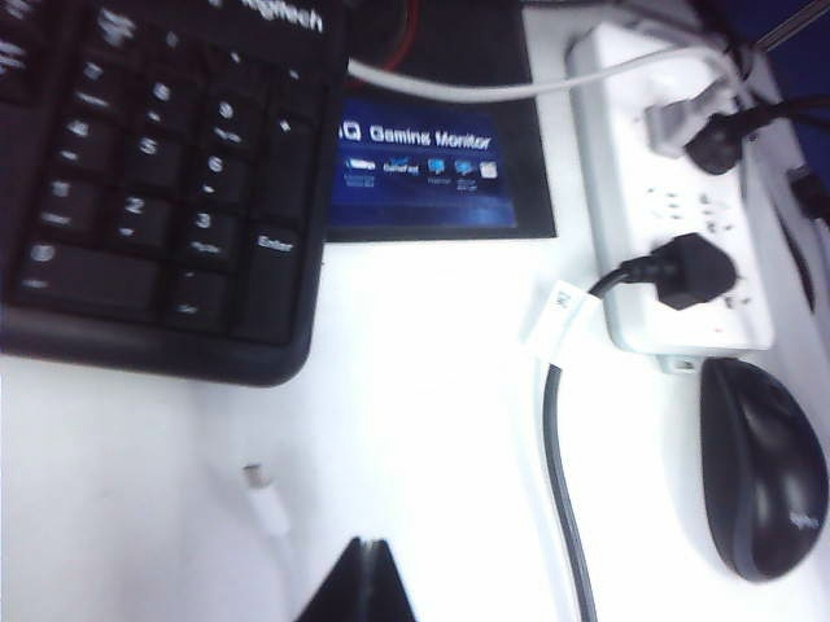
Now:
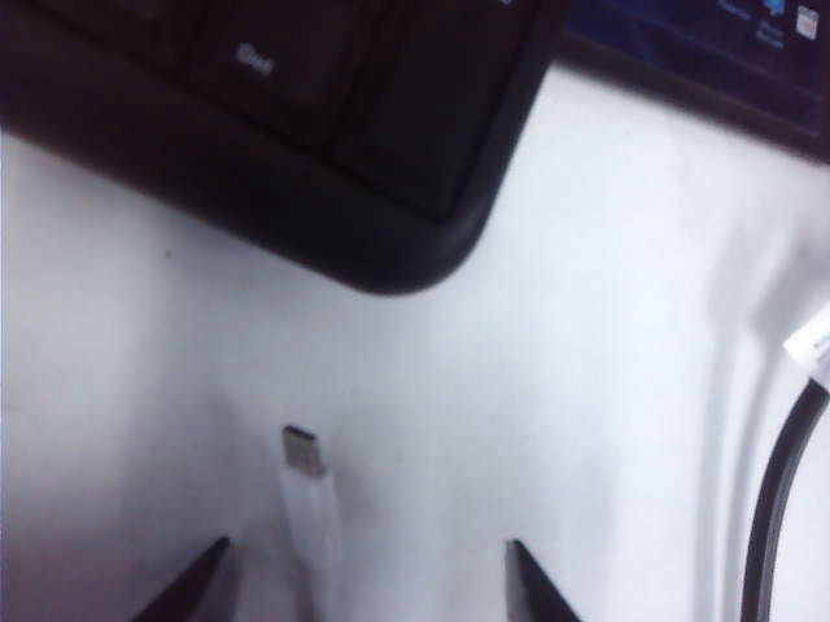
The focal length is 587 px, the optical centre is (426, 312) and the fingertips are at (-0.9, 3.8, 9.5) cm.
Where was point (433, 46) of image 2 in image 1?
[261, 277]
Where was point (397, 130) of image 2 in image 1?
[255, 314]
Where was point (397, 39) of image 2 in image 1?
[245, 280]
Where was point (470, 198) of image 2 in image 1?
[299, 331]
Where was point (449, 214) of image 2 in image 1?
[290, 341]
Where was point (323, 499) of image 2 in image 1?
[270, 497]
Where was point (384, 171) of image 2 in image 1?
[255, 332]
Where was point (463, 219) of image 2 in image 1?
[298, 340]
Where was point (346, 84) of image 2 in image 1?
[228, 305]
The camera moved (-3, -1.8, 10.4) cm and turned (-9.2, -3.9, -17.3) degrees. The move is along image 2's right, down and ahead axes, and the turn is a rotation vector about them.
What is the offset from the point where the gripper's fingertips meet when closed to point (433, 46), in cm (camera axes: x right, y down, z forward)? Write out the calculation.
Match in image 1: (261, 277)
Lens distortion: small
Without the rotation = (261, 277) rotated by (9.2, 3.9, 17.3) degrees = (331, 141)
Parallax in x = 331 − 433 = -102 px
Pixels from centre = 331 − 426 = -95 px
Depth = (focal length × move right − pixels from centre × move ahead) ÷ parallax = (587 × (-3) − (-95) × 10.4) ÷ (-102) = (-1761 − (-988)) ÷ (-102) = -773 ÷ (-102) = 7.6 cm
Right of the camera = (x − centre x) × depth ÷ focal length = (433 − 426) × 7.6 ÷ 587 = 0.1 cm
Down from the camera = (y − centre y) × depth ÷ focal length = (46 − 312) × 7.6 ÷ 587 = -3.4 cm
Offset = (right, down, depth) − fingertips = (0.1, -3.4, 7.6) − (-0.9, 3.8, 9.5) = (1.0, -7.2, -1.9) cm
Between the fingers? no
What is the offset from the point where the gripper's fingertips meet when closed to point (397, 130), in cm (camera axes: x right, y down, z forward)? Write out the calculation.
Match in image 1: (255, 314)
Lens distortion: small
Without the rotation = (255, 314) rotated by (9.2, 3.9, 17.3) degrees = (316, 176)
Parallax in x = 316 − 397 = -81 px
Pixels from centre = 316 − 426 = -110 px
Depth = (focal length × move right − pixels from centre × move ahead) ÷ parallax = (587 × (-3) − (-110) × 10.4) ÷ (-81) = (-1761 − (-1144)) ÷ (-81) = -617 ÷ (-81) = 7.6 cm
Right of the camera = (x − centre x) × depth ÷ focal length = (397 − 426) × 7.6 ÷ 587 = -0.4 cm
Down from the camera = (y − centre y) × depth ÷ focal length = (130 − 312) × 7.6 ÷ 587 = -2.4 cm
Offset = (right, down, depth) − fingertips = (-0.4, -2.4, 7.6) − (-0.9, 3.8, 9.5) = (0.5, -6.2, -1.9) cm
Between the fingers? no
